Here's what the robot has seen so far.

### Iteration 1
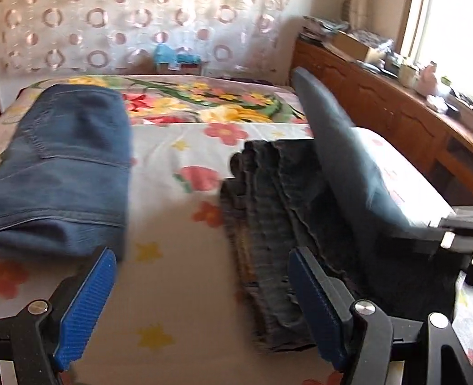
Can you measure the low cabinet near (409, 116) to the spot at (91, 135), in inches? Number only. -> 61.7
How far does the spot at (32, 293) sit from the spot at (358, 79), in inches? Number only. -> 74.2
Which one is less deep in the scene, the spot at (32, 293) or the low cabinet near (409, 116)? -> spot at (32, 293)
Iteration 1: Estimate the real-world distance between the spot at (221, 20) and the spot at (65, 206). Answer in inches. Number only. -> 78.6

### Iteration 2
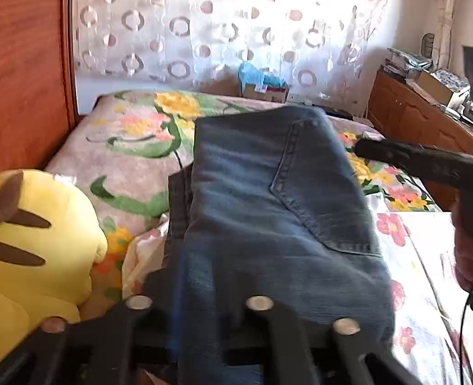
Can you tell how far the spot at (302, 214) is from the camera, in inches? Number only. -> 8.4
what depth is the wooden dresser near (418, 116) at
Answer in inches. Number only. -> 61.4
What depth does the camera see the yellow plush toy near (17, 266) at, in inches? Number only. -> 10.8
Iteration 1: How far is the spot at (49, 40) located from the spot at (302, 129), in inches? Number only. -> 73.3
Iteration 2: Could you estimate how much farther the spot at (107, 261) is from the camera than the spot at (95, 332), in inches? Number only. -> 15.1
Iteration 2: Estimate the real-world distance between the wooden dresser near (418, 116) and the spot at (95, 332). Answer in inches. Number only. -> 80.2
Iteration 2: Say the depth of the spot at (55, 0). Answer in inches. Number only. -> 22.9
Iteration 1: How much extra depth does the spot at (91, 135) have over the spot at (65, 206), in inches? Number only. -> 3.6
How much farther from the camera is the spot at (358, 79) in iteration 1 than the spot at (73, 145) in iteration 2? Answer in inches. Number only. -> 33.0
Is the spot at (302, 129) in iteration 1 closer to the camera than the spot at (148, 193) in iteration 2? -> Yes
